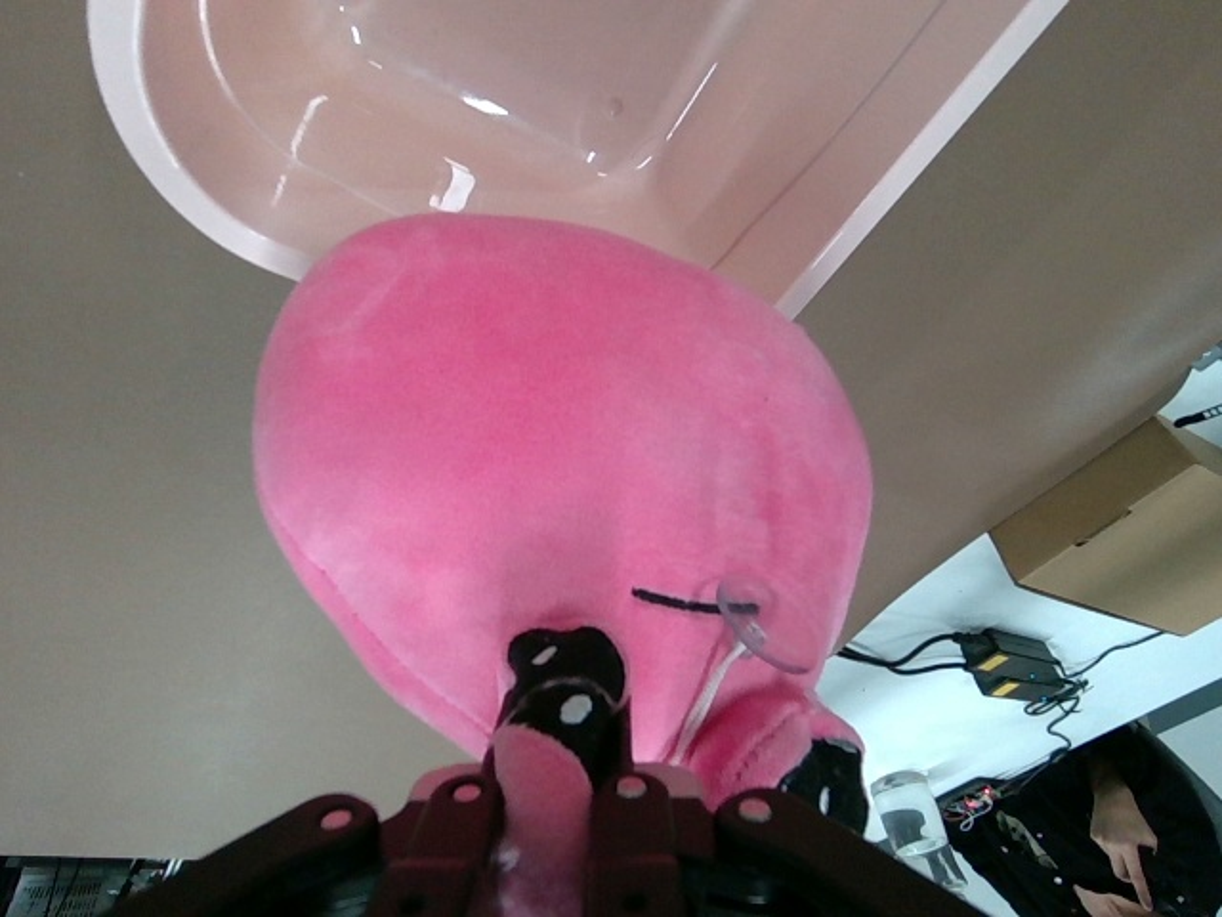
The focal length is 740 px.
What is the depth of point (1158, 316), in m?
0.50
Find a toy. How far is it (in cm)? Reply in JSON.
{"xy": [545, 444], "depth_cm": 17.7}
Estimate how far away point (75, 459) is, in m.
0.47
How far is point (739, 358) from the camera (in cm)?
20.0
